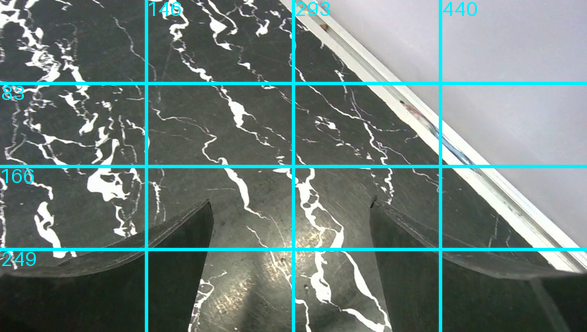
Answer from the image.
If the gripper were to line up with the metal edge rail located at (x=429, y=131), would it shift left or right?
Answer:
right
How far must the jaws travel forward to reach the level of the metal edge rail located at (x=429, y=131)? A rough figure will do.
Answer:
106 millimetres
